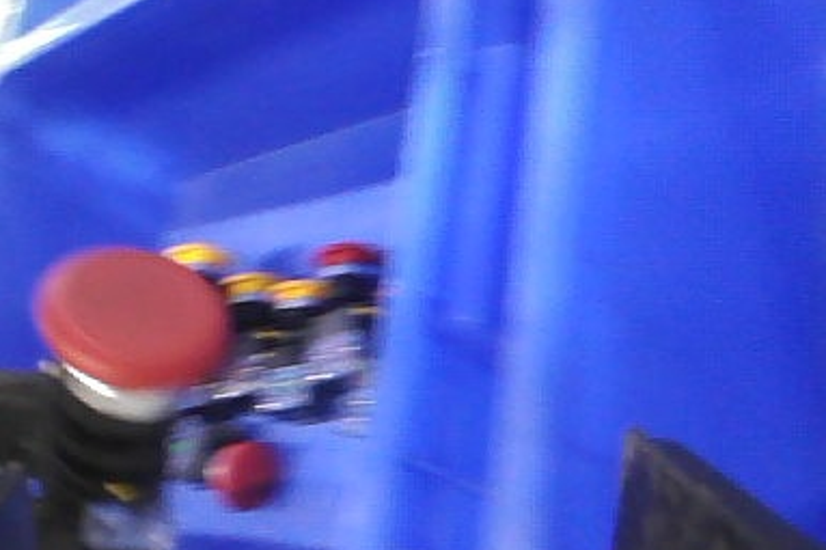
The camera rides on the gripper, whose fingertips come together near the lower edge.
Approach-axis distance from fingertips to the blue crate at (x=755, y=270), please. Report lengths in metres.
0.234 metres along the approach axis.
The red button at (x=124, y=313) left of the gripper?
Yes.
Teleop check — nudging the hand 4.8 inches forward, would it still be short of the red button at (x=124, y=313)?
No.
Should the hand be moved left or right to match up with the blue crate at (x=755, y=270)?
Easy: right.
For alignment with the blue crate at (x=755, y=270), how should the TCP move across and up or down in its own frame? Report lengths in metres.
You'd move 0.147 metres right and 0.064 metres down.
